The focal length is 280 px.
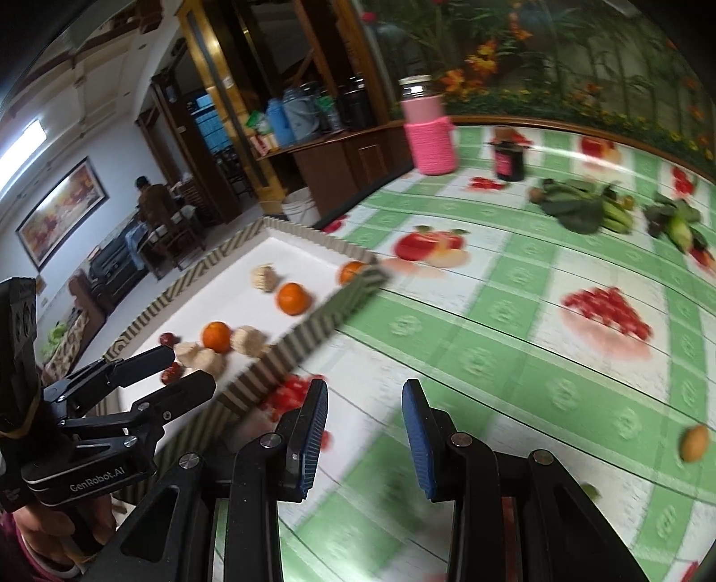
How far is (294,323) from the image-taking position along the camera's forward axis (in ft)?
0.843

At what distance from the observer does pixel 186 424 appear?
159mm

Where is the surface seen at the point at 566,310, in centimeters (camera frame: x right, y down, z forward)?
(17.0, -0.6, 18.2)

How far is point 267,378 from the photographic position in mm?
204

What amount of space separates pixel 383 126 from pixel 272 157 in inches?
38.26

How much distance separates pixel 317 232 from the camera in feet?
0.969

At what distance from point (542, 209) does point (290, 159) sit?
79.69 inches

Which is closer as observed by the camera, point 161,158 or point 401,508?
point 401,508

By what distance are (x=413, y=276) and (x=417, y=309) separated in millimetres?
45

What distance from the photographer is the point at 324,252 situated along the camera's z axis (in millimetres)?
303

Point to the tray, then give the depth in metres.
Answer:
[313, 331], 0.221 metres

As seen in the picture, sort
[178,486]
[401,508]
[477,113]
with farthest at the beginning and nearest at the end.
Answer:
[477,113] → [401,508] → [178,486]

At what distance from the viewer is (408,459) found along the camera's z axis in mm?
150

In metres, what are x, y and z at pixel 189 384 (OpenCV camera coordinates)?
(-0.095, 0.037, 0.130)

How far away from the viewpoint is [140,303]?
259.7cm

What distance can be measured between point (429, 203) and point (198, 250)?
338.5 centimetres

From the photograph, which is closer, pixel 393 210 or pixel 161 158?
pixel 393 210

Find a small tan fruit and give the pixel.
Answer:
(694, 443)

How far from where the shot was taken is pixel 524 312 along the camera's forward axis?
0.645ft
